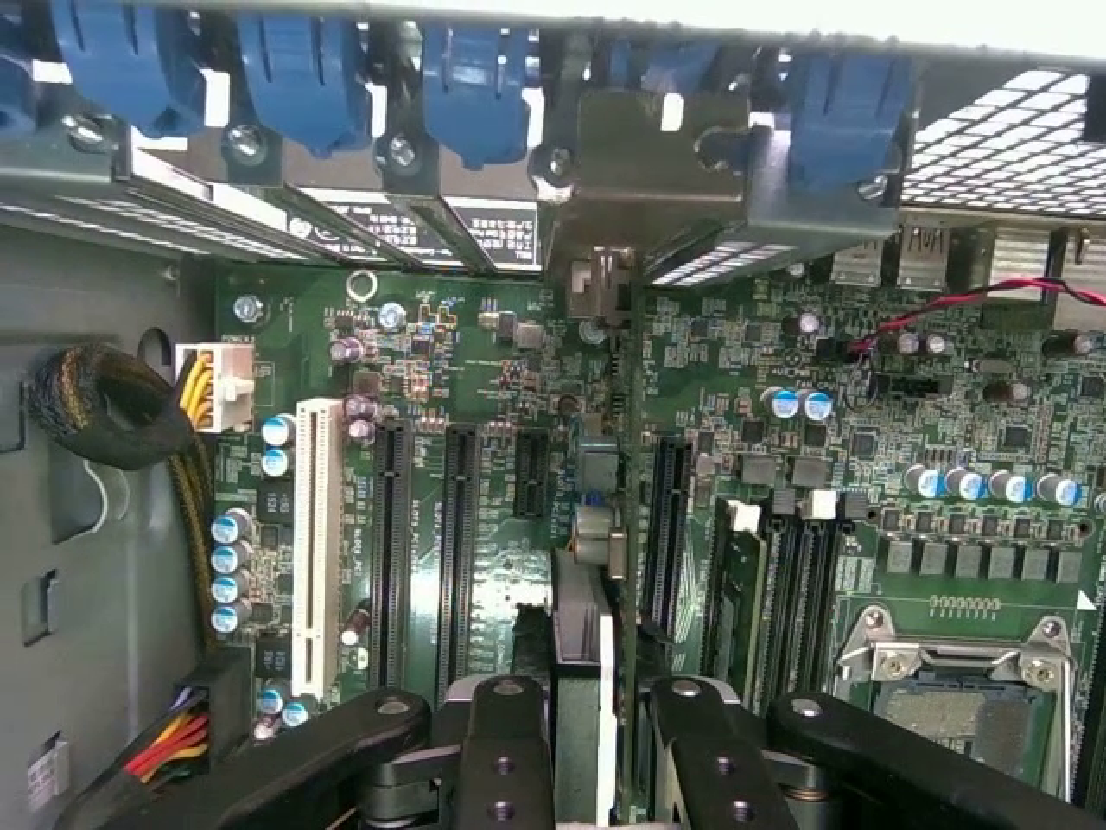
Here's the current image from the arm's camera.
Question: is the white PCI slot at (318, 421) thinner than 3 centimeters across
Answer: Yes

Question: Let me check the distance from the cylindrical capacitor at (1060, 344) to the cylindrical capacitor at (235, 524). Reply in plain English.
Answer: Straight-line distance, the cylindrical capacitor at (1060, 344) to the cylindrical capacitor at (235, 524): 24.4 centimeters.

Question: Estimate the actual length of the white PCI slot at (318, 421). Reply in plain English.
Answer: Taking its longest dimension, the white PCI slot at (318, 421) measures about 8.6 centimeters.

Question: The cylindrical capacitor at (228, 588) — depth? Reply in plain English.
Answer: Measured from the camera, the cylindrical capacitor at (228, 588) is 19.9 centimeters away.

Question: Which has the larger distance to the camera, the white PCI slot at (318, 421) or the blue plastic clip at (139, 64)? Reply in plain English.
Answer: Comparing how far the white PCI slot at (318, 421) and the blue plastic clip at (139, 64) are from the camera, the farther is the white PCI slot.

